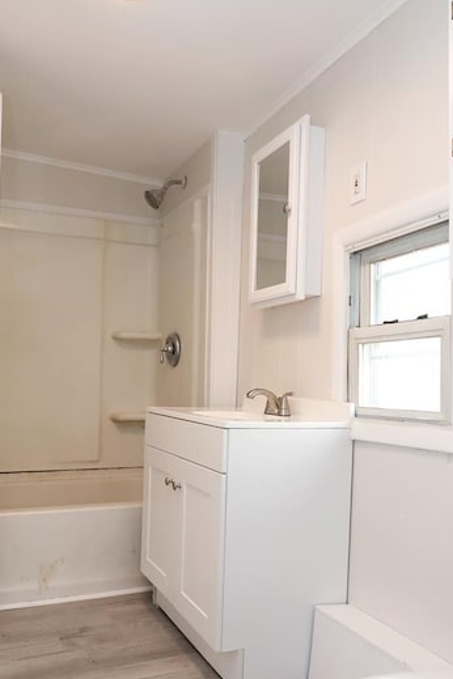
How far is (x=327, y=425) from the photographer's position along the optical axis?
1829mm

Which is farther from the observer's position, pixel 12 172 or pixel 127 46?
pixel 12 172

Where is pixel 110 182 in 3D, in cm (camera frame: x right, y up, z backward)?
(-67, 89, -338)

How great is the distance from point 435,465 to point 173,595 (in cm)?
104

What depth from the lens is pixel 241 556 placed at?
169 cm

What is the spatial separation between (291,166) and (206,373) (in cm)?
102

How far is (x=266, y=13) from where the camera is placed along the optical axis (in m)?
1.92

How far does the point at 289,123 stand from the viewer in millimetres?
2390

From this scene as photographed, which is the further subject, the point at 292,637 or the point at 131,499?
the point at 131,499

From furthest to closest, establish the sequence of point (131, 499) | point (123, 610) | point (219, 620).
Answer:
1. point (131, 499)
2. point (123, 610)
3. point (219, 620)

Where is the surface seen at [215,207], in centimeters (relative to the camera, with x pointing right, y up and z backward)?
(-5, 60, -271)

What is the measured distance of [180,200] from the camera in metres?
3.19

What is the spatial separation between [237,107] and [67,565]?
2.10 metres

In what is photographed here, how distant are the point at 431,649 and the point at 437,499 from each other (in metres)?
0.40

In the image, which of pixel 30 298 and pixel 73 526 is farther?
pixel 30 298

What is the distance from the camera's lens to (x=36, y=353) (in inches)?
125

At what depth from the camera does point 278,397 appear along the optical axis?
221 centimetres

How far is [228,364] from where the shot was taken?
8.86ft

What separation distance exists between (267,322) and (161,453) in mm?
720

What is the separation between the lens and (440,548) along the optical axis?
4.97 feet

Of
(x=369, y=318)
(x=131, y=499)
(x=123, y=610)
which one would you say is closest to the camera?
(x=369, y=318)

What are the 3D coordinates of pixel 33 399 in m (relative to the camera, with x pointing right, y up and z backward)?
(-1.07, -0.34, -3.15)

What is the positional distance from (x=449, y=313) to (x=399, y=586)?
2.58 ft
